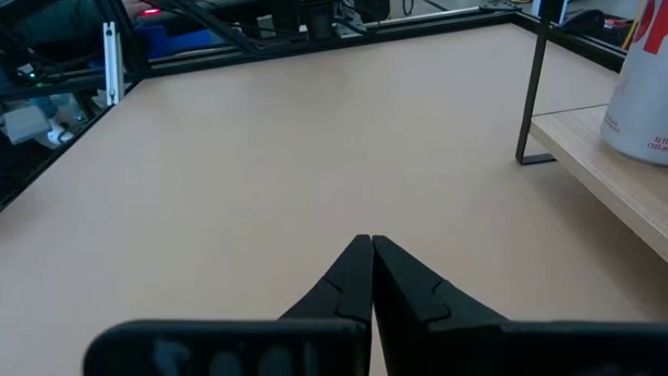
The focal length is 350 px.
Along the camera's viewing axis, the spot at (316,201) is 30.1 centimeters out.
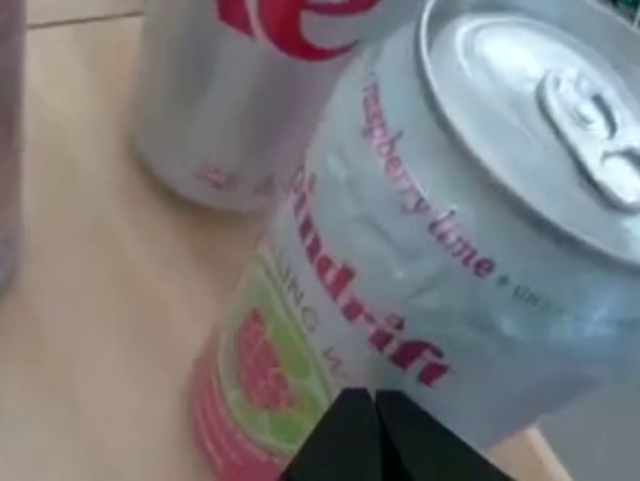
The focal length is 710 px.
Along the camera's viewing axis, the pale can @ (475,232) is 9.4 centimeters out.
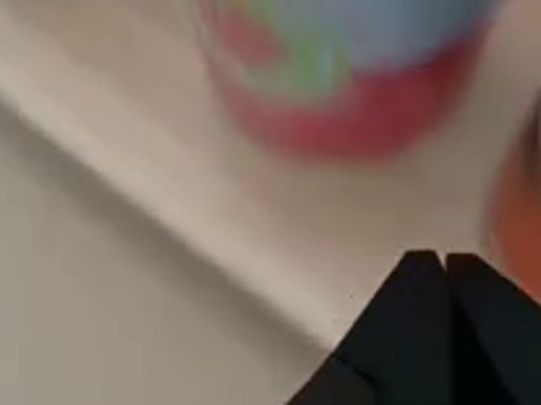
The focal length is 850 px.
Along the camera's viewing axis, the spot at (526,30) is 20.6 centimeters out.
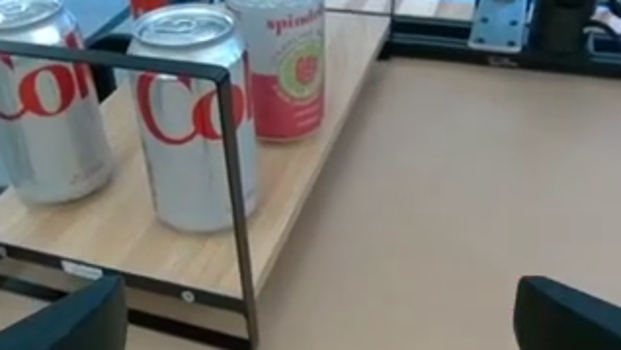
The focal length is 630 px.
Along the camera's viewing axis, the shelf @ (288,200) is 42.3 centimeters out.
